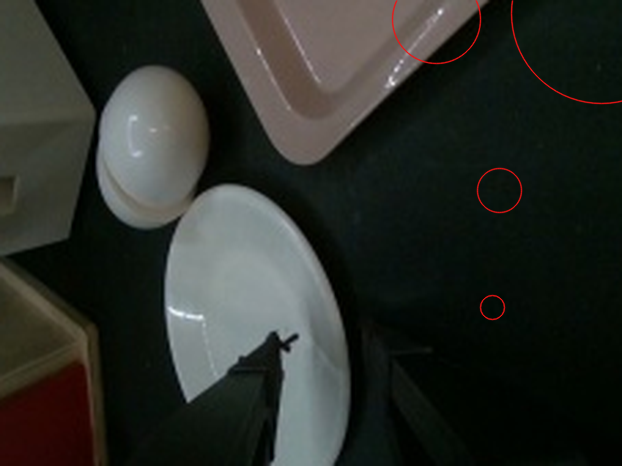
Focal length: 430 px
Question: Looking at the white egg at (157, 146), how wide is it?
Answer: Roughly 3.9 cm.

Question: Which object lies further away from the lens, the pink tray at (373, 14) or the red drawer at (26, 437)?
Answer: The red drawer.

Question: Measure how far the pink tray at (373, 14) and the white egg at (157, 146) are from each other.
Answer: Roughly 7.9 cm.

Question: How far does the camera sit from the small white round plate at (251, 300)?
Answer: Roughly 17.2 cm.

